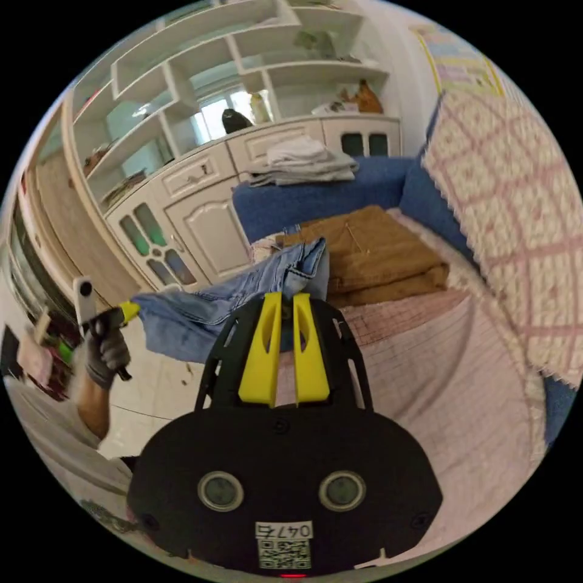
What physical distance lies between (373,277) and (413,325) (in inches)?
4.74

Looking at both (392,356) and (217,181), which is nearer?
(392,356)

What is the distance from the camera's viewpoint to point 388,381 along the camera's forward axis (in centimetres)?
20.6

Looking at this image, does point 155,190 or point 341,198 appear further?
point 155,190

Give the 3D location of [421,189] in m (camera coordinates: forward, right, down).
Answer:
(0.361, 0.383, -0.316)

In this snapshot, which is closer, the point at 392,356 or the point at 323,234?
the point at 392,356

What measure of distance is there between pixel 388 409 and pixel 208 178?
3.448ft

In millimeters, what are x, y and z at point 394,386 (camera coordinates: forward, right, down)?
(199, 145, 130)

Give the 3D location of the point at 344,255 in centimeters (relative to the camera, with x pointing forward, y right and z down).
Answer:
(37.0, 11.6, -9.1)

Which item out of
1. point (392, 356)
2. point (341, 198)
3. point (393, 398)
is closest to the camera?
point (393, 398)

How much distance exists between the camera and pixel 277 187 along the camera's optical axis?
0.472 meters

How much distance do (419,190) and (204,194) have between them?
3.101ft

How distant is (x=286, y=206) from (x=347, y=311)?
0.398 m

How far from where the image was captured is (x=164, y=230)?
2.666 ft

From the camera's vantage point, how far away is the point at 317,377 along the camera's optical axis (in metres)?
0.066

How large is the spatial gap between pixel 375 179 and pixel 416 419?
670 mm

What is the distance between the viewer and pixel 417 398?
17.6cm

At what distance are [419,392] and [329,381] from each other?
22.8 centimetres

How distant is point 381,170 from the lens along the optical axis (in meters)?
0.481

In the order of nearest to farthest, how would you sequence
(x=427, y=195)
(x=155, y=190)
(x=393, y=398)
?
(x=393, y=398) < (x=427, y=195) < (x=155, y=190)

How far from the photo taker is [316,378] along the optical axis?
6.6 cm

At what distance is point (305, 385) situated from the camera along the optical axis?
63 millimetres

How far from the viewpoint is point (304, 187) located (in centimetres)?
47.4
